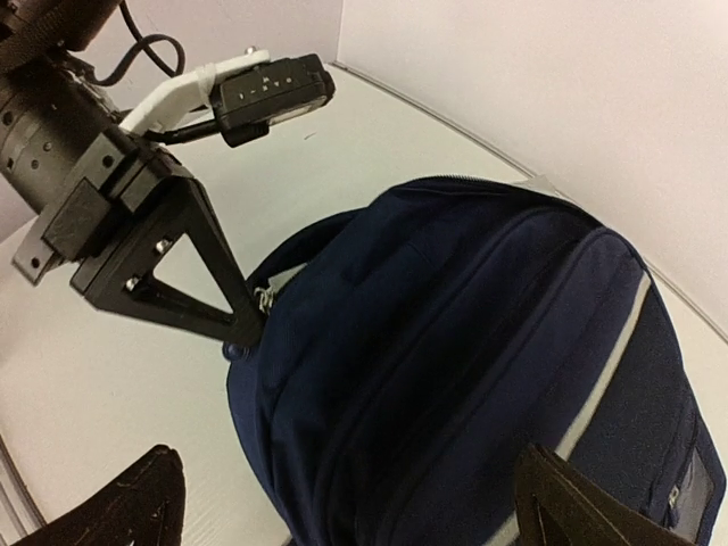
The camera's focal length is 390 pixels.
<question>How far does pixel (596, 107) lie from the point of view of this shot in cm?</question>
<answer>43.7</answer>
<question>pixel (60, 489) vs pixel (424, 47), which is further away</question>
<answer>pixel (424, 47)</answer>
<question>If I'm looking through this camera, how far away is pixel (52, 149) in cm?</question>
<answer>11.2</answer>
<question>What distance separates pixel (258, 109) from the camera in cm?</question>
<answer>14.2</answer>
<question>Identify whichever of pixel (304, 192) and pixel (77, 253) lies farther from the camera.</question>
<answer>pixel (304, 192)</answer>
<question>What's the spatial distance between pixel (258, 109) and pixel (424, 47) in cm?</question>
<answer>54.2</answer>
